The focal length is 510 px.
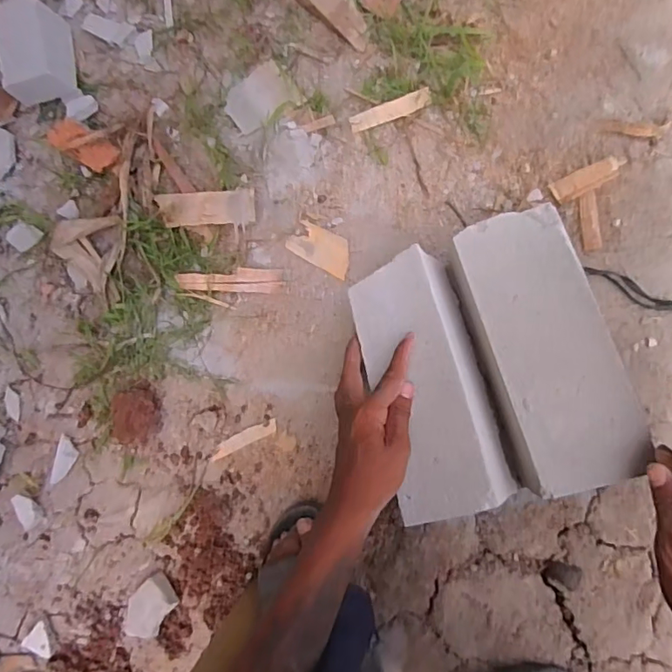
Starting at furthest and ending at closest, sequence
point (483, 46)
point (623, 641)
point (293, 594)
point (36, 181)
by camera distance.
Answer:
point (36, 181) > point (483, 46) > point (623, 641) > point (293, 594)

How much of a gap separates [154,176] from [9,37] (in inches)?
8.97

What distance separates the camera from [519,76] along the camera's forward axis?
616 mm

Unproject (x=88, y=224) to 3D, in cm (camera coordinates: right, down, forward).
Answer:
(-32.2, -14.5, 66.8)

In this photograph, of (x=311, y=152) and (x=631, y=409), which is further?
(x=311, y=152)

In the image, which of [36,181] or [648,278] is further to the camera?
[36,181]

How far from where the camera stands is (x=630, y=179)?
0.579m

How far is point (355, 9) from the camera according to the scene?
65.4 cm

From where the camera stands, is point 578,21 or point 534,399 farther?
point 578,21

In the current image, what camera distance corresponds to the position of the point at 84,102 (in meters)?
0.667

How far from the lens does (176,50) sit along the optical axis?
0.679 metres

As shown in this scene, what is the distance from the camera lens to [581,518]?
548 millimetres

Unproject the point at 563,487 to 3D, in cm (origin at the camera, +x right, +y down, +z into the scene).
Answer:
(20.1, 13.4, 45.4)

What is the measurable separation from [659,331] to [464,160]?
0.960 feet

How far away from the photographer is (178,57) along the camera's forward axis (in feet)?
2.222

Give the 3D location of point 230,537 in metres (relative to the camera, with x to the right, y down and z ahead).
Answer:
(-0.132, 0.252, 0.642)

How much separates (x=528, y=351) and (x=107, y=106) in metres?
0.620

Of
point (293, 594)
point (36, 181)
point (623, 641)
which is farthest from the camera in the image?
point (36, 181)

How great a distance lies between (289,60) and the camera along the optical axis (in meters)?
0.669

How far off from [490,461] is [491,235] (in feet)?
0.713

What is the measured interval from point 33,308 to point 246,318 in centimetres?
30.1

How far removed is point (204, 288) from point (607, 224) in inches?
19.25

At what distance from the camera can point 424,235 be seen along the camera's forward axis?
625 millimetres
